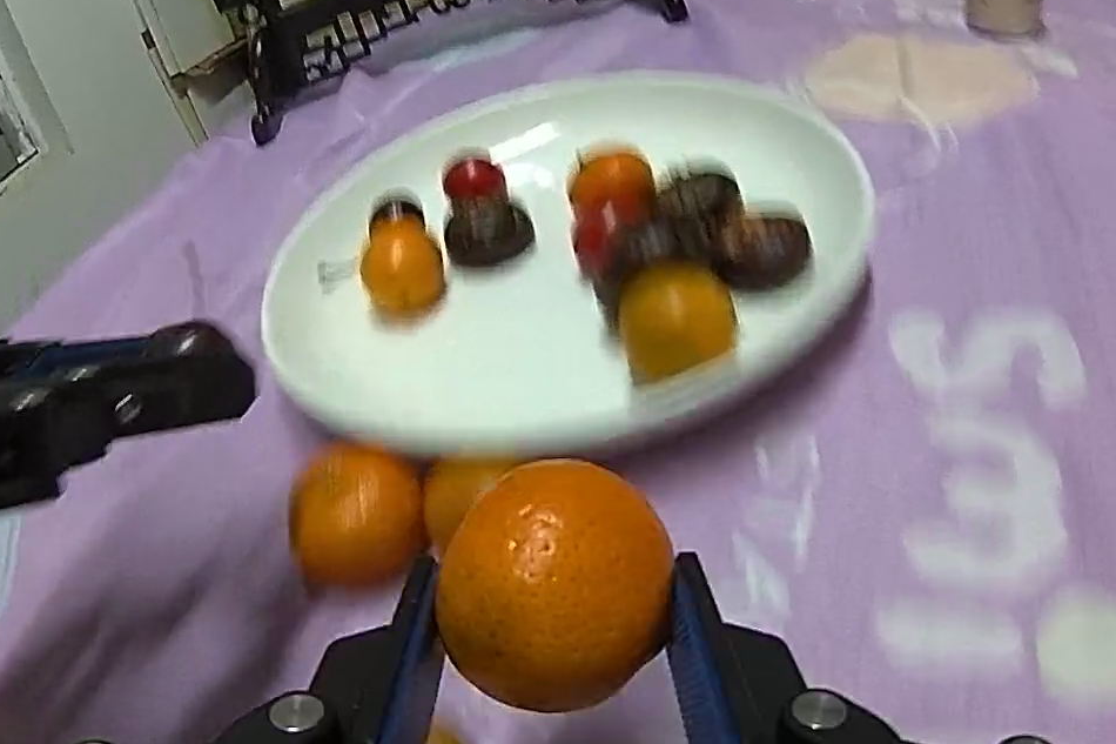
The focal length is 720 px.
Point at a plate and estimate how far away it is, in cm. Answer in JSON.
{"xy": [478, 377], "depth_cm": 26.5}
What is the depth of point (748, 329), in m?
0.25
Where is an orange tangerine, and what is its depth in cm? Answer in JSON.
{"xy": [555, 584], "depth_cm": 10.1}
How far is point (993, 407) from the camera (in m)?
0.20
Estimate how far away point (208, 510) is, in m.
0.25
